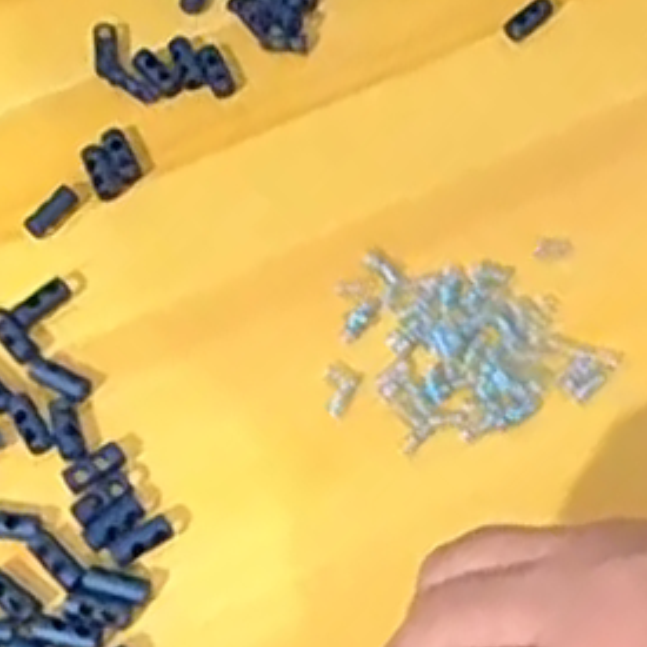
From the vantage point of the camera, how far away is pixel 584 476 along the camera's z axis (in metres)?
0.403

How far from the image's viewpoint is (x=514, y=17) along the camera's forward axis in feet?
1.598

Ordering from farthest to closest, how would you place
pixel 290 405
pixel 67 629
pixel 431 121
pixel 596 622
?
pixel 431 121
pixel 290 405
pixel 67 629
pixel 596 622

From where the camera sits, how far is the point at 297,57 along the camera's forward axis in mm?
475

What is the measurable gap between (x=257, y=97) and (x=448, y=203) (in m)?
0.075

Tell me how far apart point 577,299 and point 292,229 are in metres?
0.093

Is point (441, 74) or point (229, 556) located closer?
point (229, 556)

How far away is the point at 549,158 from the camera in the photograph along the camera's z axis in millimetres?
458

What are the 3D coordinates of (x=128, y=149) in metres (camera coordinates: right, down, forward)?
(-0.063, -0.055, 0.450)

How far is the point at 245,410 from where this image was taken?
40.9cm

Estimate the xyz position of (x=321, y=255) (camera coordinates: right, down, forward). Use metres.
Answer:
(-0.001, -0.021, 0.436)

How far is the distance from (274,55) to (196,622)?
0.200 meters

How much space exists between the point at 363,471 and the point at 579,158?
0.137 meters

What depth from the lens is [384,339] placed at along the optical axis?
1.376 feet

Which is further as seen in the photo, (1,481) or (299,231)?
(299,231)

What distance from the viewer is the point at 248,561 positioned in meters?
0.386

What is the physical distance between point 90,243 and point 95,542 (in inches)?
4.01

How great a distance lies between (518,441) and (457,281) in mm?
57

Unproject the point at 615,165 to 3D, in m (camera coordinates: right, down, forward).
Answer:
(0.097, -0.052, 0.457)

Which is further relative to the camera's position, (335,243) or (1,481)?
(335,243)

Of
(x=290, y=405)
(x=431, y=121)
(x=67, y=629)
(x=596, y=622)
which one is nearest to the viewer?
(x=596, y=622)

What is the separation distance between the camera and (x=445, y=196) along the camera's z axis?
1.474 ft

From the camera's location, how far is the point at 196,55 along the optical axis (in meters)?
0.472
